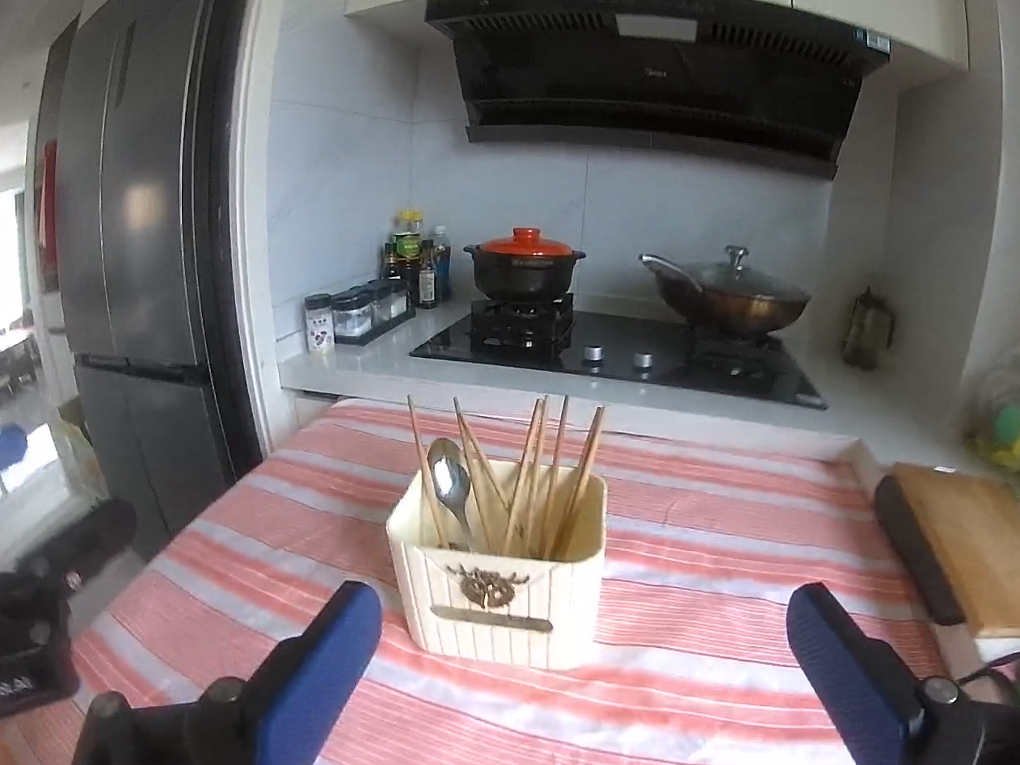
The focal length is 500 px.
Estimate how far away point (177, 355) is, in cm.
77.4
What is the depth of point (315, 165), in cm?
76.4
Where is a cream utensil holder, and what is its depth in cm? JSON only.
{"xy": [503, 598], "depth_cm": 33.9}
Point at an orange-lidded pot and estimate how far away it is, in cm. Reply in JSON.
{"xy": [523, 267], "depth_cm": 90.4}
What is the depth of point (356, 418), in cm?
74.0
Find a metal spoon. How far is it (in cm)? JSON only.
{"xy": [450, 481], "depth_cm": 41.8}
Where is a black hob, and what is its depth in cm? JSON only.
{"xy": [616, 356], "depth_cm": 91.7}
